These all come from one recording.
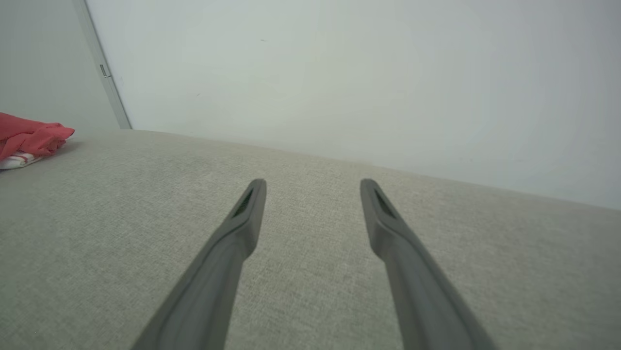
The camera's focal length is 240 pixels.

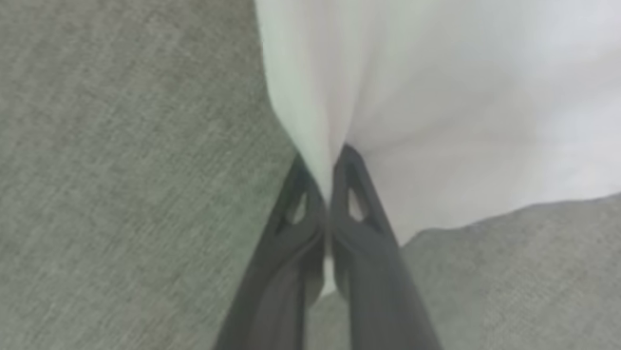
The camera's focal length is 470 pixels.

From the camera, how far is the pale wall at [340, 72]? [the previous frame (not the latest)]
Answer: roughly 449 mm
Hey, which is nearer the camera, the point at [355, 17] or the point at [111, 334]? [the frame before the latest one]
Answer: the point at [111, 334]
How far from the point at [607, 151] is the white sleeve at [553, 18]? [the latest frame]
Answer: roughly 37 mm
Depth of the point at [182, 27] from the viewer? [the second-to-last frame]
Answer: roughly 543 mm
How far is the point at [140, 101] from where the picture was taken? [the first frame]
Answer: roughly 719 mm
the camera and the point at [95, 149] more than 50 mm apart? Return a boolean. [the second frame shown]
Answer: true
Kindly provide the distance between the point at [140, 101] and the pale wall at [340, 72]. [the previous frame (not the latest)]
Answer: roughly 640 mm
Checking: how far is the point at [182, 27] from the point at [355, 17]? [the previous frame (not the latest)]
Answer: roughly 411 mm
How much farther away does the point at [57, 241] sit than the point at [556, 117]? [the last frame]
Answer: roughly 21 mm
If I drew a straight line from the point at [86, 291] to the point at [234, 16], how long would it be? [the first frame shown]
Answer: roughly 523 mm
